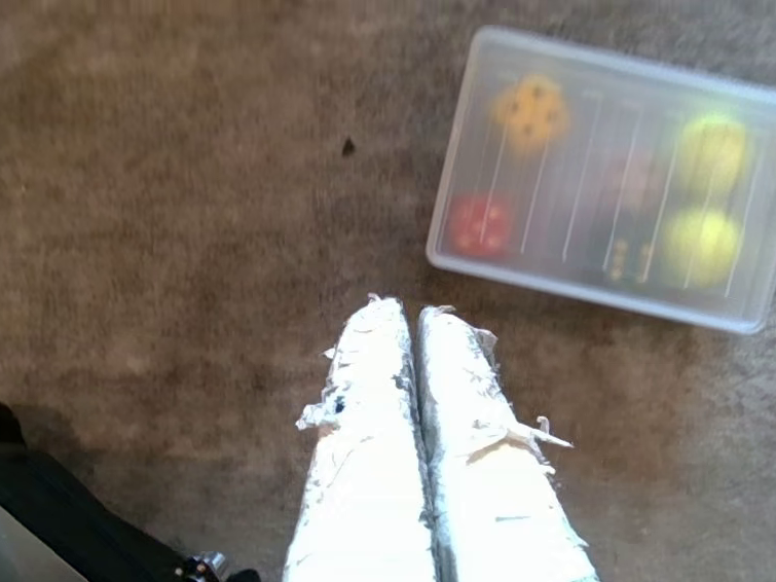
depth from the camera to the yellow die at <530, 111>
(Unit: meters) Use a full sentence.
The yellow die at <530, 111> has a depth from the camera of 0.519 m.
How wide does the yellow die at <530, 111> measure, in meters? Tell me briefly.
The width of the yellow die at <530, 111> is 0.053 m.
